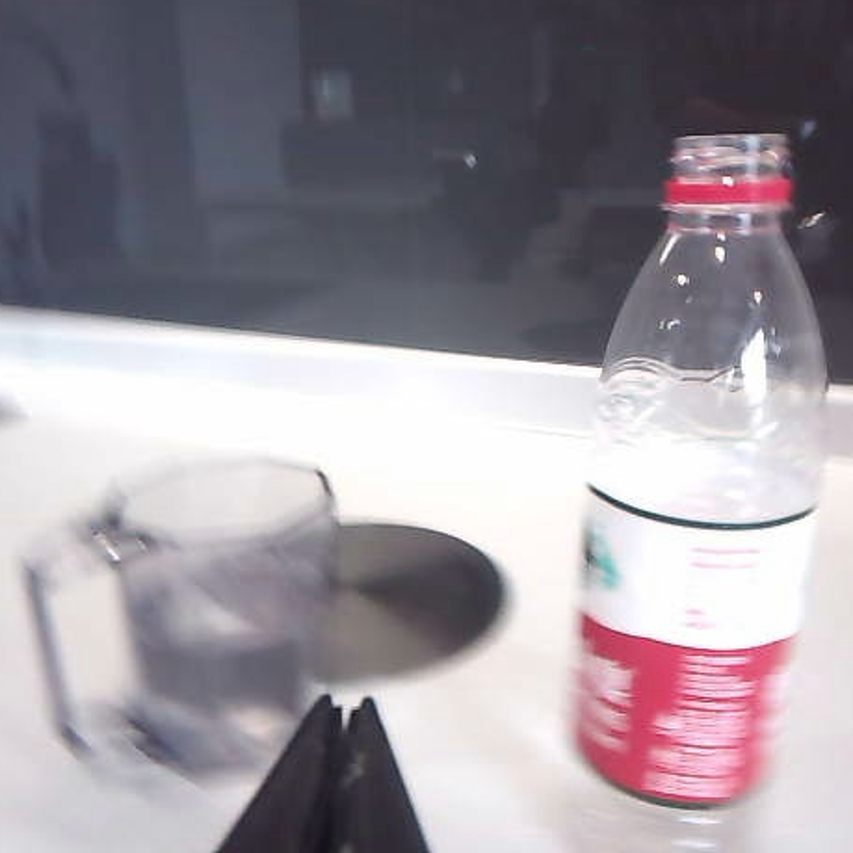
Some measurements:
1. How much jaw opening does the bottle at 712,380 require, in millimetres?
Roughly 59 mm.
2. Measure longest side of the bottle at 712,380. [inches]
It measures roughly 7.4 in.
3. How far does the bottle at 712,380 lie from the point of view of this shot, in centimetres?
Depth: 22.5 cm.
